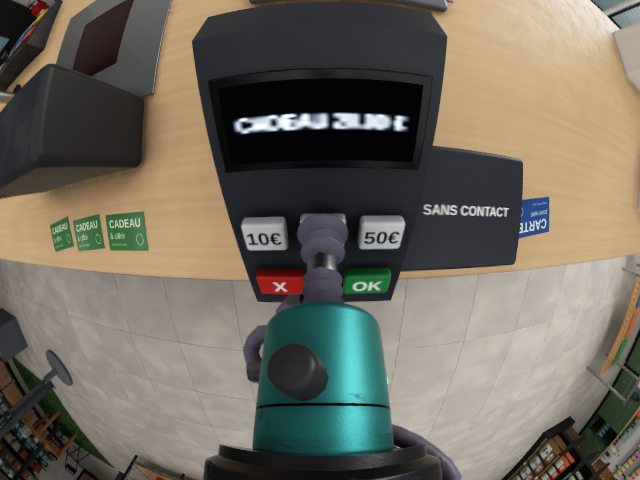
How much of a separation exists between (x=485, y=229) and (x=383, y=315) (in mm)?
1193

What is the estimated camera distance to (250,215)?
0.12 meters

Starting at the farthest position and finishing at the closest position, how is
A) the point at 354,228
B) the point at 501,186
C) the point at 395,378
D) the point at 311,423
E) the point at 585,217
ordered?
1. the point at 395,378
2. the point at 585,217
3. the point at 501,186
4. the point at 354,228
5. the point at 311,423

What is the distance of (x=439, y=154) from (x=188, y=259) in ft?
0.97

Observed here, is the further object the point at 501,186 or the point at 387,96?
the point at 501,186

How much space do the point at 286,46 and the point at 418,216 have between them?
0.431 ft

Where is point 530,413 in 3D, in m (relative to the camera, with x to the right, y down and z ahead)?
(2.279, 1.878, 1.555)

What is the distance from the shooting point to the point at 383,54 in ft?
0.23

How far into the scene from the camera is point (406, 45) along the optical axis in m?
0.07

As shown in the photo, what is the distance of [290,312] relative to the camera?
0.07m

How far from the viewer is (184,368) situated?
54.57 inches

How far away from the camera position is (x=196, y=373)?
1390 mm

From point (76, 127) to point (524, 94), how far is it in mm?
539

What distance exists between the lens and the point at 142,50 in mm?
221

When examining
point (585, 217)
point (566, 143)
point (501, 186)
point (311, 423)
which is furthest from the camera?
point (585, 217)

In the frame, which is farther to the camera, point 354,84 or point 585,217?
point 585,217

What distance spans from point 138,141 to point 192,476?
3.76 meters

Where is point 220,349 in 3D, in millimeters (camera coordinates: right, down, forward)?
(-599, 660, 1334)

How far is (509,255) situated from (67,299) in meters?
2.64

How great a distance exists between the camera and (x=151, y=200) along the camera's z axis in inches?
10.72

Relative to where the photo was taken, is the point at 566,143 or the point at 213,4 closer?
the point at 213,4

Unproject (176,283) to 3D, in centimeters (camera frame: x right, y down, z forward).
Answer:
(-81.1, 24.6, 124.7)

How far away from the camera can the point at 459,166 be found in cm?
15.3
